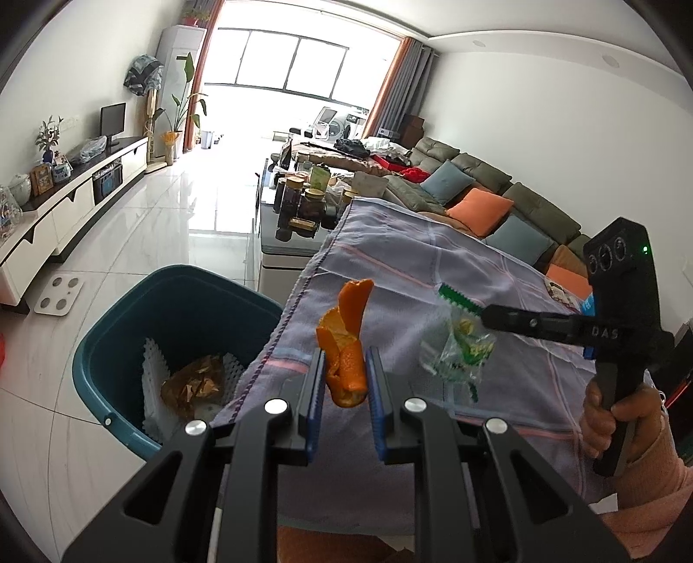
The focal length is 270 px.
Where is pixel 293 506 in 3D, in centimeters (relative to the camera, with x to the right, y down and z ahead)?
(-2.9, 11.4, 10.3)

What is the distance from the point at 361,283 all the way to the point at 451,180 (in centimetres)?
236.2

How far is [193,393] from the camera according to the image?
0.268 meters

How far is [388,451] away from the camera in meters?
0.068

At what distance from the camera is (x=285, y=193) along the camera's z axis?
1056mm

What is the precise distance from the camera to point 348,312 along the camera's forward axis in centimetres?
14.6

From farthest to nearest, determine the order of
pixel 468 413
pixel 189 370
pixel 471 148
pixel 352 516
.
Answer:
pixel 471 148 > pixel 189 370 > pixel 468 413 > pixel 352 516

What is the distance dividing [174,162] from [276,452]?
341.8cm

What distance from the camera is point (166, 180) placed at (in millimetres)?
1993

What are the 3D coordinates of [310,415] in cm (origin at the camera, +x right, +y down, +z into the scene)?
(-1.2, 4.1, 8.0)

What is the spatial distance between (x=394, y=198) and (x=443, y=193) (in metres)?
0.455

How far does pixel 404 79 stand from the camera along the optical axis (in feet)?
9.422

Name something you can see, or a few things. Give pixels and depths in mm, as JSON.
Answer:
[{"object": "grey-purple striped cloth", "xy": [433, 260], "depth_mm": 333}, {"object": "orange peel", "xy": [347, 347], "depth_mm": 131}, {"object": "white foam sheet", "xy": [152, 390], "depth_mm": 206}, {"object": "crumpled brown wrapper", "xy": [195, 383], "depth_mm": 275}]

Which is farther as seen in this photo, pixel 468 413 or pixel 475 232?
pixel 475 232

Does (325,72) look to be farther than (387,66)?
Yes

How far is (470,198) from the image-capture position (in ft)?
6.264

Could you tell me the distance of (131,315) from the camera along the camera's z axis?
0.220 meters

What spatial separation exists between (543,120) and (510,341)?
2.563 m
